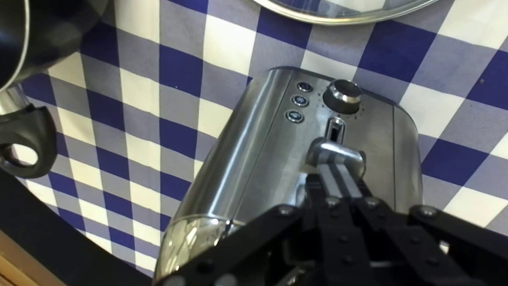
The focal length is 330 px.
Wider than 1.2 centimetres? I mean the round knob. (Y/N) Y
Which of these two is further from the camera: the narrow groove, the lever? narrow groove
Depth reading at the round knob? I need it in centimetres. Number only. 23
